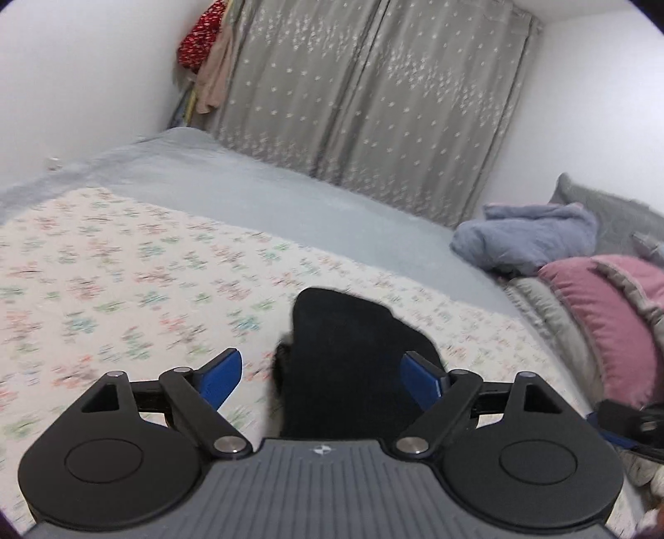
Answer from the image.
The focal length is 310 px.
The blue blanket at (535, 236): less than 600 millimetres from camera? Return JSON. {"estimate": false}
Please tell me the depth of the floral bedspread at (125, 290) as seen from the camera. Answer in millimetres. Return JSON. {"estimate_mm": 336}
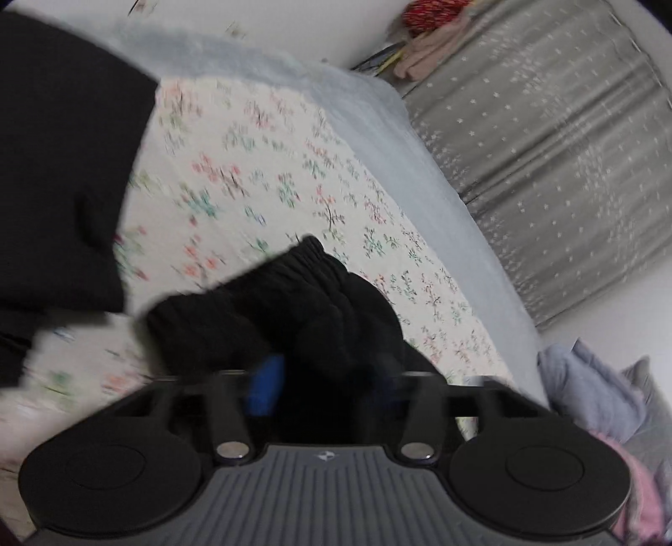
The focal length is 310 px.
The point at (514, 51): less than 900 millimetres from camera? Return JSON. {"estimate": false}
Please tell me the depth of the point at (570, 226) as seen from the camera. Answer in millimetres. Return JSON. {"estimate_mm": 1668}
